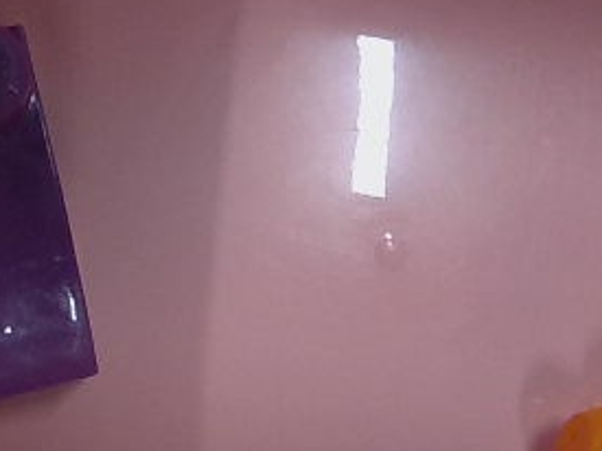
In the real scene, point x=224, y=191 and point x=217, y=86 are separated by 33 millimetres, point to point.
In the real scene, point x=561, y=276 and point x=460, y=77 are separated by 72 millimetres, point to point.
In camera coordinates, point x=217, y=86 has a depth of 316 millimetres.
From the lens, point x=460, y=77 is about 343 millimetres away.
The camera's distance to point x=561, y=276 comes out to 344 millimetres.
The distance between the lens and point x=224, y=191 is 311 millimetres.
Weighing point x=121, y=272 against point x=574, y=193 for camera distance, the nearer is point x=121, y=272.
